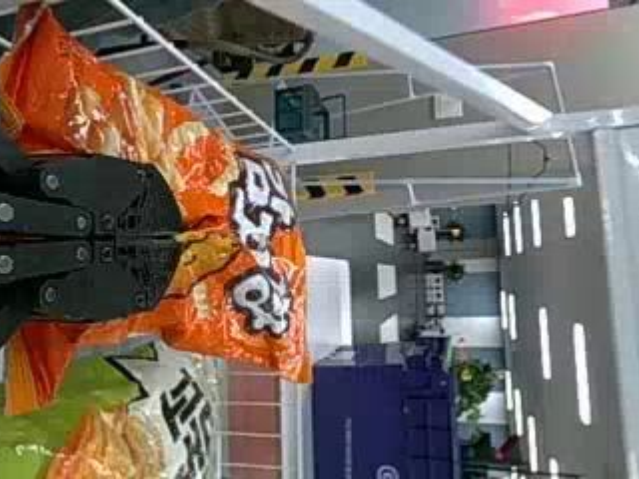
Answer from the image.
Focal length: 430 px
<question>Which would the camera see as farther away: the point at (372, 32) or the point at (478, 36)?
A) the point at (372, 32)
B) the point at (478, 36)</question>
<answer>B</answer>
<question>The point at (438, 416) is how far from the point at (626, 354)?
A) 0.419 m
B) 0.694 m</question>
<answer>B</answer>
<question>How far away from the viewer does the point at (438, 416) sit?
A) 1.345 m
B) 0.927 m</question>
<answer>B</answer>
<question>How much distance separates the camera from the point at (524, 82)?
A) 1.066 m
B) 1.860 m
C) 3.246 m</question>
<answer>B</answer>
